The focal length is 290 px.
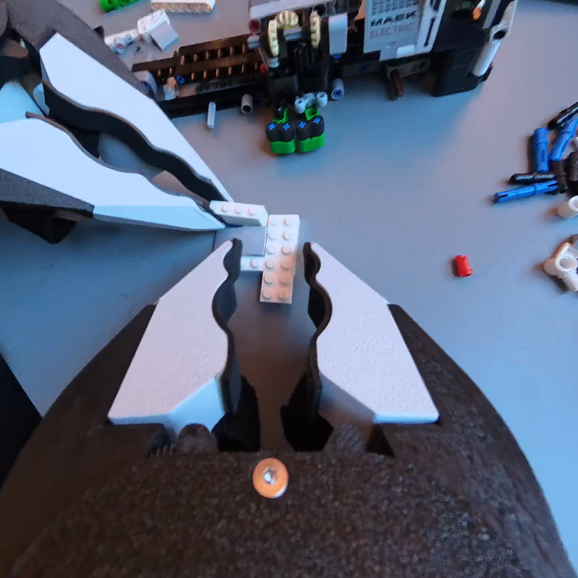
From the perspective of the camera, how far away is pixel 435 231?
0.150m

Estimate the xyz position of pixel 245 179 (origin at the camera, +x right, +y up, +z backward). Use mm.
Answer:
(-27, 67, -175)

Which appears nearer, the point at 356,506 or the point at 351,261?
the point at 356,506

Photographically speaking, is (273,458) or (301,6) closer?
(273,458)

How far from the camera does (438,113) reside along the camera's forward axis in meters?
0.163

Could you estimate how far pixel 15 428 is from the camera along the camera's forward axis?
16.2 cm

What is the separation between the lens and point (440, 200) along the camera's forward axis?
6.01 inches

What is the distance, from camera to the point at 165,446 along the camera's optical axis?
6.3 cm

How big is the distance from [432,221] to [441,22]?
0.288 feet

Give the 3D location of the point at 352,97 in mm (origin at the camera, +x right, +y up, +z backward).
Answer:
(38, 116, -174)

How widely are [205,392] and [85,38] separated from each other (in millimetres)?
160

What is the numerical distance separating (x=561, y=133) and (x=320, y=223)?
0.401 ft

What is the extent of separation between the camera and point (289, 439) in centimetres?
14.0

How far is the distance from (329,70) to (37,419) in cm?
26.0

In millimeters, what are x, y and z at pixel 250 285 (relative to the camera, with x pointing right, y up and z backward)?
(-21, 2, -160)

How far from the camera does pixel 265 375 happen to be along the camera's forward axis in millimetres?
149

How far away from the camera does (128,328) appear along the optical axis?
8.4 centimetres

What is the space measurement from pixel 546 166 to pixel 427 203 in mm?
53

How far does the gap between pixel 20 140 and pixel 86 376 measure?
103 millimetres

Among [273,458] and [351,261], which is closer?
[273,458]

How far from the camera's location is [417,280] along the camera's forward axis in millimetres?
146
